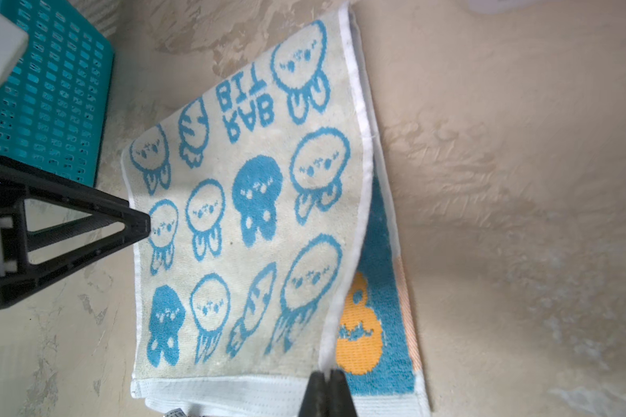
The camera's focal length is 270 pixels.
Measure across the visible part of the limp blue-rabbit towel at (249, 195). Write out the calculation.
Physical size ~ 25.4 cm
Opposite edges: (244, 66), (259, 415)
Size in the image = sqrt((259 - 244)**2 + (415 - 66)**2) = 349 px
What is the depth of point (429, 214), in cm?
15.9
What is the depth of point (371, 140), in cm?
17.4
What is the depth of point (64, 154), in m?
0.312
